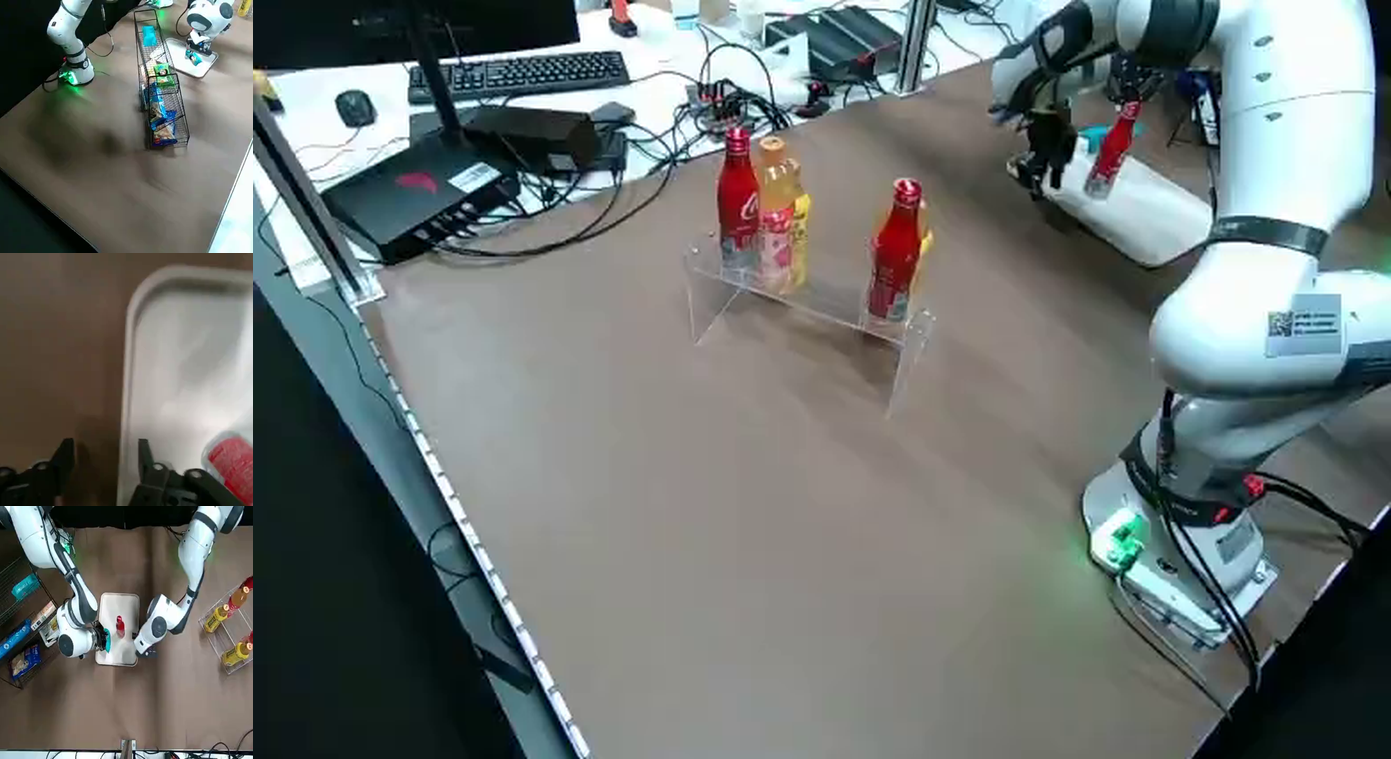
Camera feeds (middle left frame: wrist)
To aim at the cola at (243, 469), where should the TCP go, across and up or down?
Answer: right by 11.3 cm, down by 2.3 cm
Given the gripper's current pointing direction, how far ahead of the fingertips is the cola at (243, 469)?
Answer: 1.1 cm
